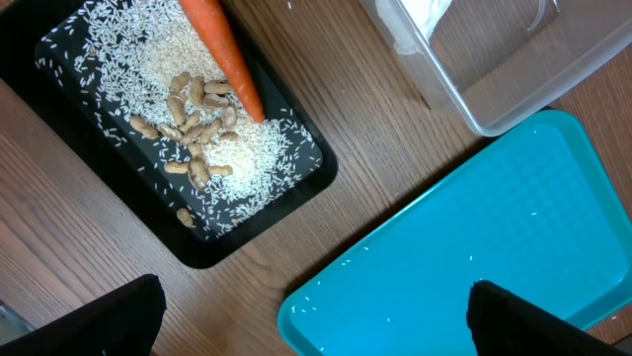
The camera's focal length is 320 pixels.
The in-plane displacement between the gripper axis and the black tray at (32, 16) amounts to 9.6in to the left and 3.0in up.
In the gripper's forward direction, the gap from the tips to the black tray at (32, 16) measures 9.3in.
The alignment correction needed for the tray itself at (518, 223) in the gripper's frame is 9.7in to the right and 5.8in down.
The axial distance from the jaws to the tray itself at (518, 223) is 10.0in.
